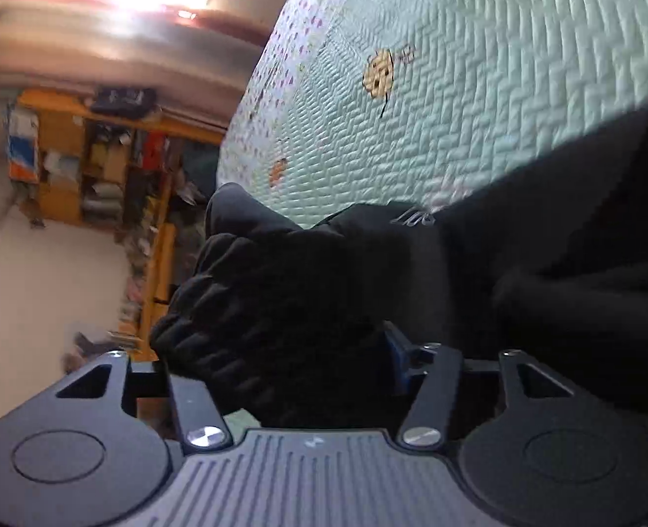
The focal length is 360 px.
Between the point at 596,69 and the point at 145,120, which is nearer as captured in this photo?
the point at 596,69

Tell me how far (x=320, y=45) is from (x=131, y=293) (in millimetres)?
2103

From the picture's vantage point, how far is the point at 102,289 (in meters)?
2.179

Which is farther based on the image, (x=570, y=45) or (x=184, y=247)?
(x=184, y=247)

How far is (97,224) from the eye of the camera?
2452 millimetres

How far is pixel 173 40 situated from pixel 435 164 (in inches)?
89.98

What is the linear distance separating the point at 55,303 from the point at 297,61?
2.131m

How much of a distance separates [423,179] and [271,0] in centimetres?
222.1

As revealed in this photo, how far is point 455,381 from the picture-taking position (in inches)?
3.13

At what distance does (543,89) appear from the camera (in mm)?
244

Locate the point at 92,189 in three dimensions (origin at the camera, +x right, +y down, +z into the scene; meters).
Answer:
(-1.688, -0.521, 2.250)

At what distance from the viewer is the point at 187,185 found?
2.378 m

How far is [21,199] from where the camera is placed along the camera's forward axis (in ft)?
7.079

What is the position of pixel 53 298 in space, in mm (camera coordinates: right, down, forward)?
(-1771, 256, 1933)

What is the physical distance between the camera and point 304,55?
867 millimetres

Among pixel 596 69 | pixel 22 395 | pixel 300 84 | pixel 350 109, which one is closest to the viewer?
pixel 596 69

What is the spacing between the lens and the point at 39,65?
5.527 feet

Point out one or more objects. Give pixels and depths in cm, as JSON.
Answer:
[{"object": "quilted bedspread", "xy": [463, 69], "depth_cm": 33.7}]
